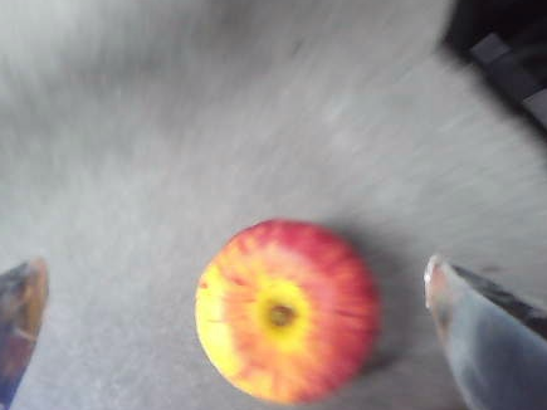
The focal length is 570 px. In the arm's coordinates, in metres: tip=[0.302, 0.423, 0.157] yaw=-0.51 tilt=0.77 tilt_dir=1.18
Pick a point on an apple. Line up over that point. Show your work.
Apple: pixel (286, 299)
Going straight down, the gripper lands at: (262, 313)
Error right in the picture ≈ 0.009 m
Error up in the picture ≈ 0.005 m
Picture right, in the arm's axes = (cos(yaw), sin(yaw)) = (cos(-0.51), sin(-0.51)) = (0.873, -0.488)
Picture up, in the arm's axes = (-sin(yaw), cos(yaw)) = (0.488, 0.873)
Move = error right × picture right + error up × picture up = 0.009 × (0.873, -0.488) + 0.005 × (0.488, 0.873) = (0.010, 0.000) m
New position = tip + move = (0.302, 0.423) + (0.010, 0.000) = (0.312, 0.423) m
Length of the move = √(0.010² + 0.000²) = 0.010 m
Already lined up (within 0.02 m)? 0.010 < 0.02, so yes
